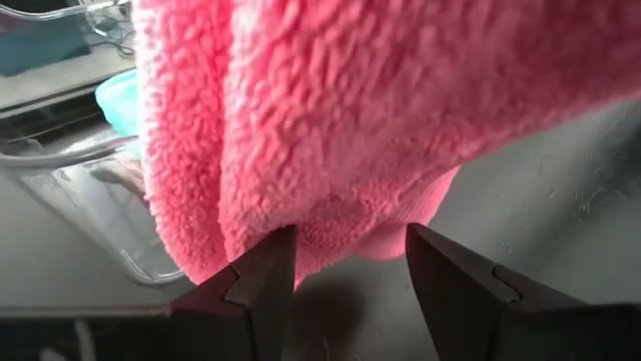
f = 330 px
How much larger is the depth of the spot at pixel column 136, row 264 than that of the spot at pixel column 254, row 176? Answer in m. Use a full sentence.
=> Measured from the camera, the spot at pixel column 136, row 264 sits behind the spot at pixel column 254, row 176 by 0.101 m.
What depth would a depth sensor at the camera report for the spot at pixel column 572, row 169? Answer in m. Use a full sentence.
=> The distance from the camera to the spot at pixel column 572, row 169 is 0.282 m.
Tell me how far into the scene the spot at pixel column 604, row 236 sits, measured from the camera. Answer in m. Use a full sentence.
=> From the look of it, the spot at pixel column 604, row 236 is 0.234 m from the camera.
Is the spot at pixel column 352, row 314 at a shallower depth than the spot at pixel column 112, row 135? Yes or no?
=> yes
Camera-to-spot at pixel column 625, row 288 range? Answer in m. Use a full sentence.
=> The photo places the spot at pixel column 625, row 288 at a depth of 0.206 m.
